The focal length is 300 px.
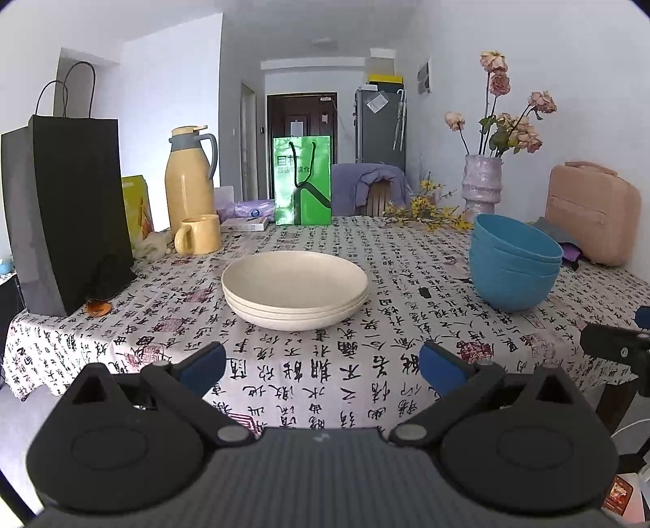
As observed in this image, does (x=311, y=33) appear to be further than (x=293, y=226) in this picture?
Yes

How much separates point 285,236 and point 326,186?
0.216 m

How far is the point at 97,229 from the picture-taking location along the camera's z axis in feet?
1.469

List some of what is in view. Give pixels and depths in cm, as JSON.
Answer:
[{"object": "calligraphy-print tablecloth", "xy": [366, 366], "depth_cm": 30.0}]

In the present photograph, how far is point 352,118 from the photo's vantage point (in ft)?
15.094

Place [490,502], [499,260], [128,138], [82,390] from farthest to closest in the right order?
[128,138] → [499,260] → [82,390] → [490,502]

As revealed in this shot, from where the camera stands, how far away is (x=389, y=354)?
30.7 cm

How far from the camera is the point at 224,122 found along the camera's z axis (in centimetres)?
287.8

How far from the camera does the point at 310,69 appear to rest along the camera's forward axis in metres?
4.259

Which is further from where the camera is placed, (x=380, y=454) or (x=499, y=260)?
(x=499, y=260)

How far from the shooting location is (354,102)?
4.497 meters

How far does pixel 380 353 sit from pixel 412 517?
28.2 centimetres

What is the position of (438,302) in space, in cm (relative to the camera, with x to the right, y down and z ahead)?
(16.8, 4.6, 42.2)

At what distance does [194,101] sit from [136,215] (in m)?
2.673

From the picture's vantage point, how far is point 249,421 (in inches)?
11.90

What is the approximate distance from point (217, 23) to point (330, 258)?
11.013 ft

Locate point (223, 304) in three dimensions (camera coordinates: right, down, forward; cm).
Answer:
(-14.3, 4.9, 41.7)

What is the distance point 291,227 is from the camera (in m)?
0.883
